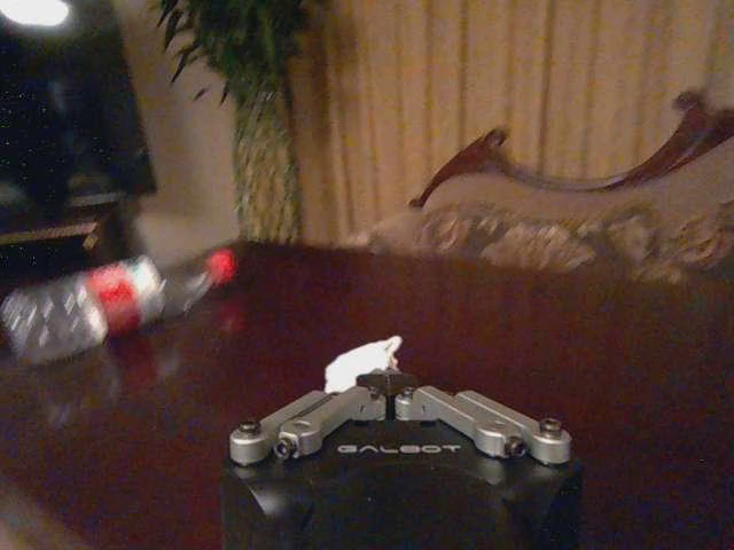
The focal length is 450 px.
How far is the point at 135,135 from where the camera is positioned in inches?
80.67

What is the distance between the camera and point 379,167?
2445 millimetres

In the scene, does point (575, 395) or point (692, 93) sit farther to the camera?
point (692, 93)

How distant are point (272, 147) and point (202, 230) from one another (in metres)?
1.017

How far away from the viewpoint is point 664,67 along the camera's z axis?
5.524 feet

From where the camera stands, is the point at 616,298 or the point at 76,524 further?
the point at 616,298

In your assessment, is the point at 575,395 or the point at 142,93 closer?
the point at 575,395

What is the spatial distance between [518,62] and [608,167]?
23.53 inches

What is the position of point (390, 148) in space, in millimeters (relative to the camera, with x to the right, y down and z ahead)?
(151, -688, 2378)

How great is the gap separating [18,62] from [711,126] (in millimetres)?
2461

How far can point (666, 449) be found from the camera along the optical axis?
241mm

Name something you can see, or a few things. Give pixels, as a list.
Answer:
- paper wad [362, 364]

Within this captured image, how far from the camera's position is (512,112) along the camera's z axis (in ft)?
6.625

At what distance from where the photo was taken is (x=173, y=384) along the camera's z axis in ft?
1.121

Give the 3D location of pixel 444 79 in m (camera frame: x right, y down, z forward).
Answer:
(0.391, -0.942, 2.118)

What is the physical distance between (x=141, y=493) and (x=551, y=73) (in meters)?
2.125

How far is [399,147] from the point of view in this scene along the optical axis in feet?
7.719

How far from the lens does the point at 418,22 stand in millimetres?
2081
